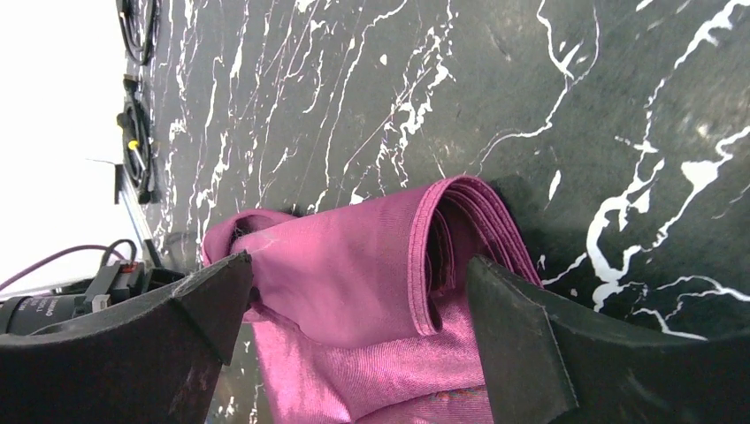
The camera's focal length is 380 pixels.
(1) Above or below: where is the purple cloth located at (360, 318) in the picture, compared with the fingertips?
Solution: below
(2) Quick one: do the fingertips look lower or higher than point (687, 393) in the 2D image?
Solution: higher
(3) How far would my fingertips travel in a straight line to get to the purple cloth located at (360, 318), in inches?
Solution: 1.7 inches
